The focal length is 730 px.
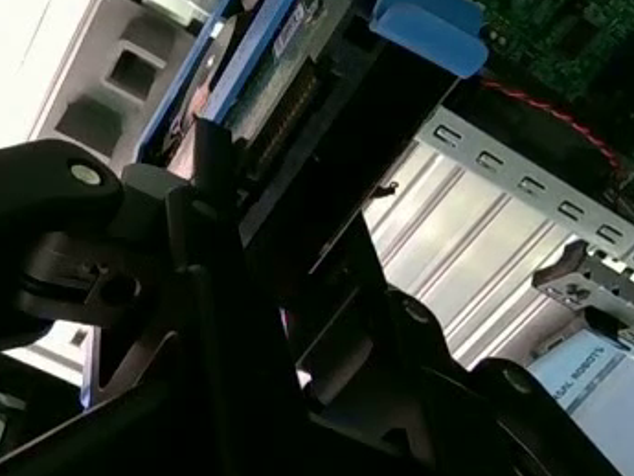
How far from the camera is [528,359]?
572mm

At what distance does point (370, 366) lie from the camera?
0.379ft

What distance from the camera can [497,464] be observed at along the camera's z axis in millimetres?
92

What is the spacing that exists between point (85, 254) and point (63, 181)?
0.011 m

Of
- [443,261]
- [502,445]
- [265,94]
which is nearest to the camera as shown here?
[502,445]

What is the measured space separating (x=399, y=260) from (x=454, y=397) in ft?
1.430

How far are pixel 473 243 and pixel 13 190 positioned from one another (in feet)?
1.522

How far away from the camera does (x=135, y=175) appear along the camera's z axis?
122mm

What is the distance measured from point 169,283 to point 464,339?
501 mm

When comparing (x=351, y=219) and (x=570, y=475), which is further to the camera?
(x=351, y=219)

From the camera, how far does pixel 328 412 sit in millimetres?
122

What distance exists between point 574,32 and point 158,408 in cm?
42.0

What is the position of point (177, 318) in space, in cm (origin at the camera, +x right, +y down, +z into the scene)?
(-1.8, 1.0, 9.3)

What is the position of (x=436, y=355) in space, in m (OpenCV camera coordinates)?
(0.018, 0.019, 0.119)

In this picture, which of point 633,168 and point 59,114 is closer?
point 59,114

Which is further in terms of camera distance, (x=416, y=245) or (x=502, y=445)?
(x=416, y=245)

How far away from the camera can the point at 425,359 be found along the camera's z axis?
115 millimetres

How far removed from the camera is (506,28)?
1.438 feet

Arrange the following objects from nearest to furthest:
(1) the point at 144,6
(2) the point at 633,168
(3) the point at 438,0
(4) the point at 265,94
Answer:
1. (3) the point at 438,0
2. (4) the point at 265,94
3. (1) the point at 144,6
4. (2) the point at 633,168

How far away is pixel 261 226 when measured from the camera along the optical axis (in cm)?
13.3

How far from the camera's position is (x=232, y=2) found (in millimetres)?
194

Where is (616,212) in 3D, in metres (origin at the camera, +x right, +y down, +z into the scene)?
(0.126, -0.011, 0.331)

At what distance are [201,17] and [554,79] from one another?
0.702ft
